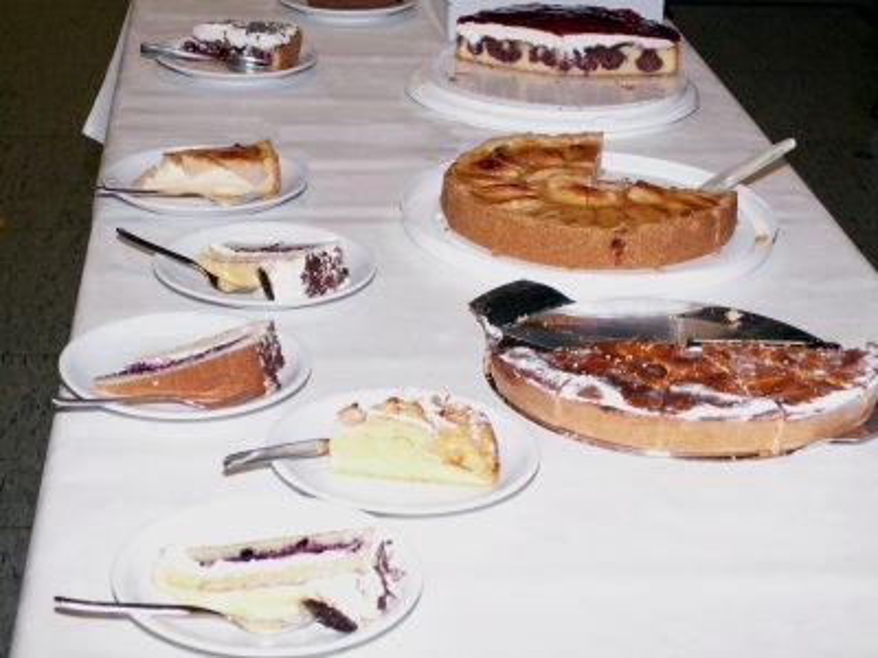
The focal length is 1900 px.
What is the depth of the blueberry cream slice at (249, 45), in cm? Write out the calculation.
Endpoints: (181, 44), (302, 46)
Physical size ≈ 13.9 cm
Size in the image = √((302 − 181)² + (46 − 44)²) = 121 px
Distance from the camera = focal length × physical size / size in the image = 1900 × 13.9 / 121 = 218.3 cm
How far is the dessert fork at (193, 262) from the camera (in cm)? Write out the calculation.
Endpoints: (118, 236), (269, 280)
Physical size ≈ 13.5 cm
Size in the image = √((269 − 118)² + (280 − 236)²) = 157 px
Distance from the camera = focal length × physical size / size in the image = 1900 × 13.5 / 157 = 163.4 cm
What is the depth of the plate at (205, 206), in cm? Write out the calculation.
Endpoints: (102, 180), (307, 180)
Physical size ≈ 19.6 cm
Size in the image = 307 − 102 = 205 px
Distance from the camera = focal length × physical size / size in the image = 1900 × 19.6 / 205 = 181.7 cm
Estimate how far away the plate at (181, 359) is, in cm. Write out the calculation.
Endpoints: (57, 365), (309, 365)
Physical size ≈ 19.2 cm
Size in the image = 309 − 57 = 252 px
Distance from the camera = focal length × physical size / size in the image = 1900 × 19.2 / 252 = 144.8 cm
